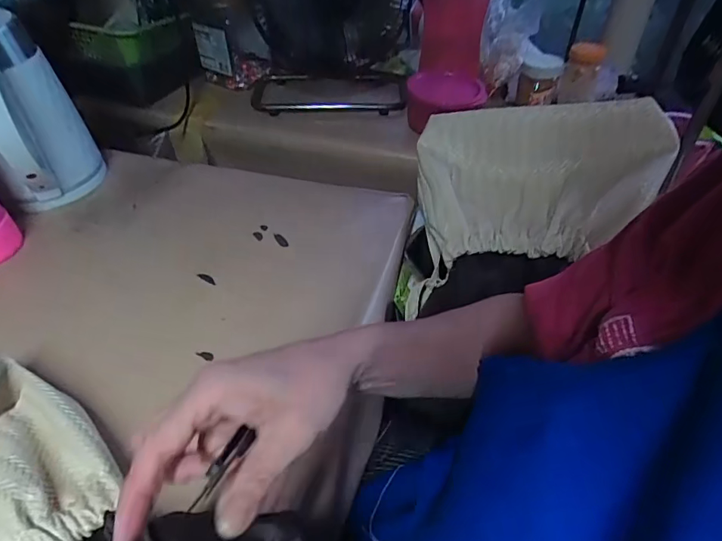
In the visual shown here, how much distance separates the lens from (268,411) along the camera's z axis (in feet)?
0.793

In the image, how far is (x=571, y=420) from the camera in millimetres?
220

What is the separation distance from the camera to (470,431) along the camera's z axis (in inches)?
10.86

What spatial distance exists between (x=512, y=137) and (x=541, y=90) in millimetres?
274

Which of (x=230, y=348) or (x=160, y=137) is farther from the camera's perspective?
(x=160, y=137)

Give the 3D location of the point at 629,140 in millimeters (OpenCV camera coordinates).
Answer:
(321, -156, 562)

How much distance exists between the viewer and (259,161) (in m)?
0.837

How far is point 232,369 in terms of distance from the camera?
250 mm

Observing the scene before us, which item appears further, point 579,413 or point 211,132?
point 211,132

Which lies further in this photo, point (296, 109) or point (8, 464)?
point (296, 109)

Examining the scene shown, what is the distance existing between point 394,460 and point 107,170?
58.2 cm

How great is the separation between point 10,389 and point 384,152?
628mm

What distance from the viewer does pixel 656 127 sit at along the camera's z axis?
538 millimetres

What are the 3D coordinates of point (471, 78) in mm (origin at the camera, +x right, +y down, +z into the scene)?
(215, -374, 918)

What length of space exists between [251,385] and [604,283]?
222mm

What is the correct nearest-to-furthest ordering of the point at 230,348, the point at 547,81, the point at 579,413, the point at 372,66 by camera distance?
the point at 579,413 < the point at 230,348 < the point at 547,81 < the point at 372,66

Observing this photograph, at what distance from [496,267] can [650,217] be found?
28.1 cm

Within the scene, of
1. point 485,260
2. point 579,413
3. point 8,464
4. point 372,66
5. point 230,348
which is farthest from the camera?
point 372,66

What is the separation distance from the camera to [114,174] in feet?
2.263

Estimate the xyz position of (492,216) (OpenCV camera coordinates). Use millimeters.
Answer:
(160, -66, 573)

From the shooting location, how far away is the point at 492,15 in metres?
0.881

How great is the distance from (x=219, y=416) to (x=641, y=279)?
237 mm

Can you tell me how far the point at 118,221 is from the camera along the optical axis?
0.592 metres
